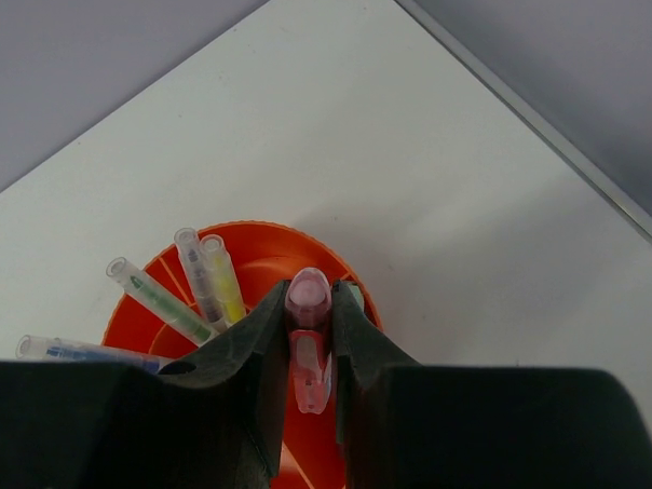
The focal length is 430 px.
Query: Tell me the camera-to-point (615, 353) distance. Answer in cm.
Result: 26.1cm
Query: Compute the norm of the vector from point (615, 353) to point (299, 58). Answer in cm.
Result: 32.2cm
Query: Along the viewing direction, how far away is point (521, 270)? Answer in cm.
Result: 28.4cm
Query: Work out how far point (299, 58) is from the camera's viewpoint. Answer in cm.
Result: 36.3cm
